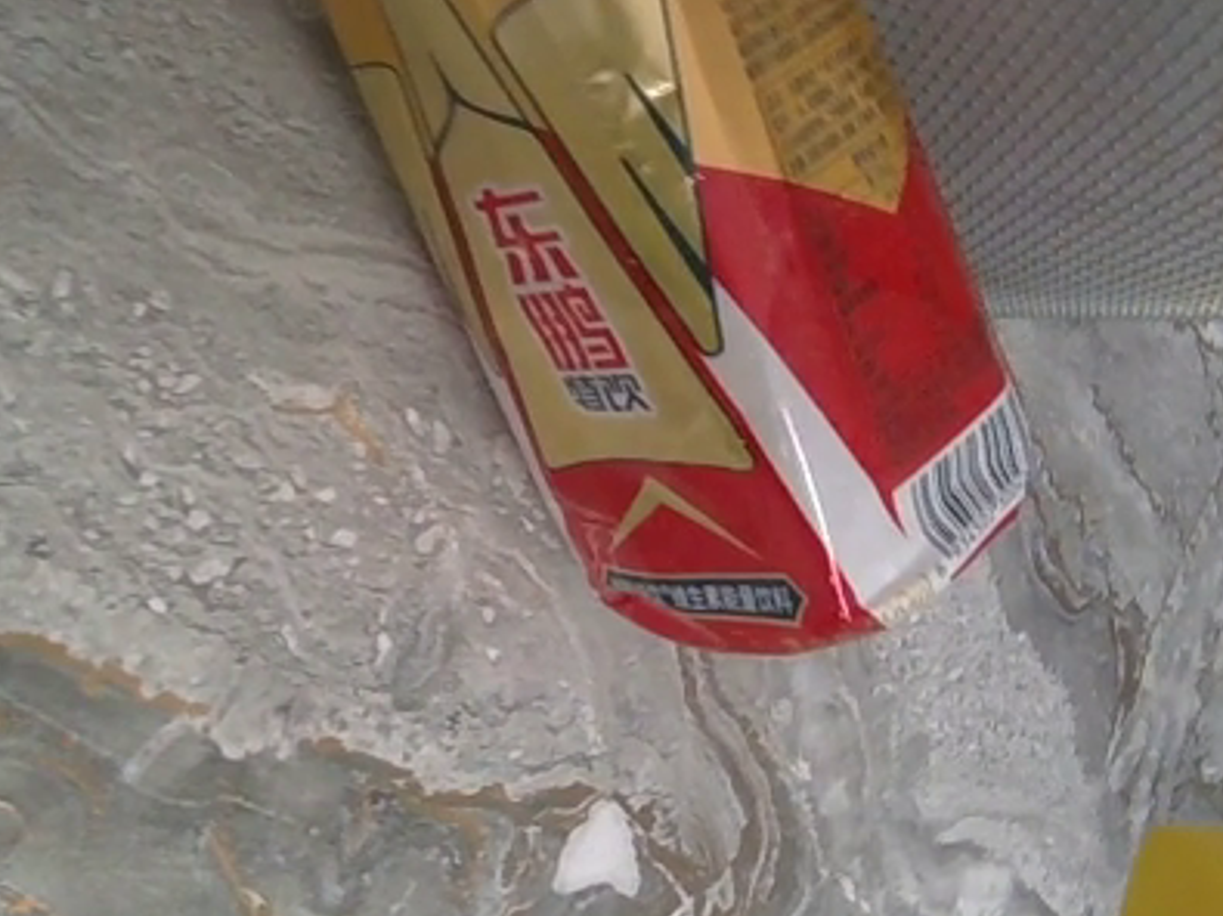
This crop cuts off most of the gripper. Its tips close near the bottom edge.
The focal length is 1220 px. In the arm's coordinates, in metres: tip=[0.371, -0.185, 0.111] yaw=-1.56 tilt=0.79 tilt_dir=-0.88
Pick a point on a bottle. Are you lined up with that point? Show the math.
Bottle: at (639, 159)
Where the gripper would land if lowered straight down: (93, 702)
Offset right in the image ≈ 0.049 m
Offset up in the image ≈ 0.071 m
Image right, in the arm's axes = (cos(yaw), sin(yaw)) = (cos(-1.56), sin(-1.56)) = (0.011, -1.000)
Image up, in the arm's axes = (-sin(yaw), cos(yaw)) = (1.000, 0.011)
Move = offset right × image right + offset up × image up = 0.049 × (0.011, -1.000) + 0.071 × (1.000, 0.011) = (0.072, -0.048) m
Target = tip + move = (0.371, -0.185) + (0.072, -0.048) = (0.443, -0.233) m
Distance to move = √(0.072² + (-0.048)²) = 0.087 m
Lined up (within 0.02 m)? 0.087 ≥ 0.02, so no
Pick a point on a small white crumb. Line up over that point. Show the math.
Small white crumb: at (583, 855)
Where the gripper would land if lowered straight down: (93, 702)
Offset right in the image ≈ 0.091 m
Offset up in the image ≈ -0.039 m
Image right, in the arm's axes = (cos(yaw), sin(yaw)) = (cos(-1.56), sin(-1.56)) = (0.011, -1.000)
Image up, in the arm's axes = (-sin(yaw), cos(yaw)) = (1.000, 0.011)
Move = offset right × image right + offset up × image up = 0.091 × (0.011, -1.000) + (-0.039) × (1.000, 0.011) = (-0.038, -0.091) m
Target = tip + move = (0.371, -0.185) + (-0.038, -0.091) = (0.333, -0.276) m
Distance to move = √((-0.038)² + (-0.091)²) = 0.099 m
Lined up to begin with (within 0.02 m)? 0.099 ≥ 0.02, so no
